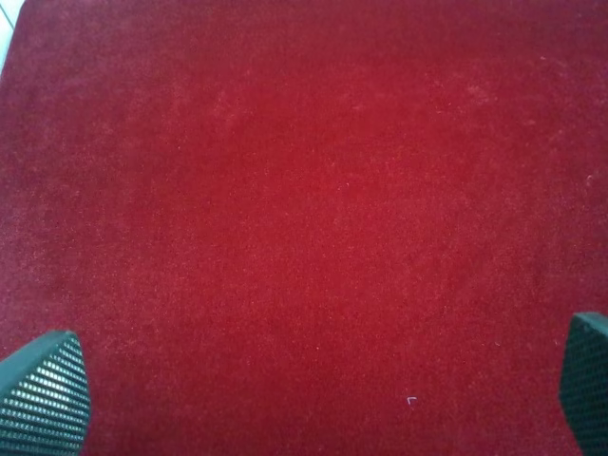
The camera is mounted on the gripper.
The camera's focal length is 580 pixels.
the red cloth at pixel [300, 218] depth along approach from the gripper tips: 30 centimeters
